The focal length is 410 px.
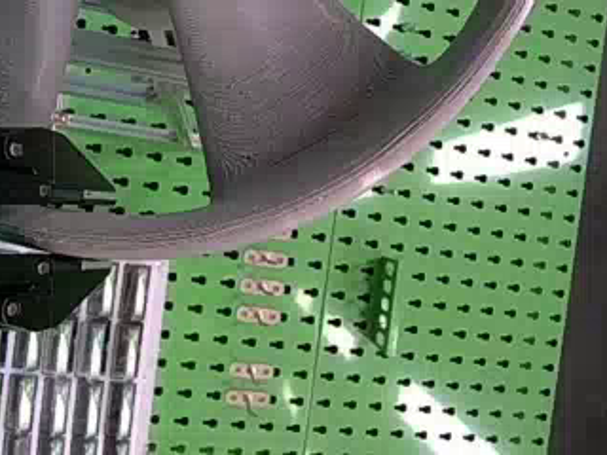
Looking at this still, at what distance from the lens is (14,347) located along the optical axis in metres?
0.502

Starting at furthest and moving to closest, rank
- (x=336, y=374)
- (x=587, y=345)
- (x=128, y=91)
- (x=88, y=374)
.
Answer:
(x=587, y=345) > (x=336, y=374) > (x=88, y=374) > (x=128, y=91)

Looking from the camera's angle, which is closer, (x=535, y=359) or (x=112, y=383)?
(x=112, y=383)

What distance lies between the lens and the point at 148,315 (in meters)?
0.537

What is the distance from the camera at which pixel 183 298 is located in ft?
2.256

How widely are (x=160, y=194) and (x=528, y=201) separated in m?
0.692

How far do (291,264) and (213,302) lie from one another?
5.97 inches

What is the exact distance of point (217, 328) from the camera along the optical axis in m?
0.700

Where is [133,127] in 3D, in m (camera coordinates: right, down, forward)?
(-0.277, -0.163, 0.650)

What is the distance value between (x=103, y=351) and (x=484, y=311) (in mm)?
677

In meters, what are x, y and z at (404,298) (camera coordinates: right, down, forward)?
(0.187, 0.132, 0.772)

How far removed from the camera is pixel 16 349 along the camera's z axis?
0.503 meters

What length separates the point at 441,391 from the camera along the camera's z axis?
2.596 feet

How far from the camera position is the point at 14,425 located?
499 millimetres

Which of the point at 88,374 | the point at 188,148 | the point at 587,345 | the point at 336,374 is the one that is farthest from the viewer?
the point at 587,345

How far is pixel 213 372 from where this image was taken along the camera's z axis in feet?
2.298

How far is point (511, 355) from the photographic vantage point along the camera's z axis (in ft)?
2.689

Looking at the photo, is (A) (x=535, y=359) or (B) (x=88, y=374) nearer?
(B) (x=88, y=374)

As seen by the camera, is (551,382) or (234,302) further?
(551,382)

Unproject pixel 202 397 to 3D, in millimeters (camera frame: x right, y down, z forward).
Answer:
(-177, 296, 698)

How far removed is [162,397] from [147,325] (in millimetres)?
218

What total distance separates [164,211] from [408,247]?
0.445 m

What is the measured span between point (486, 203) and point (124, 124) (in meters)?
0.669
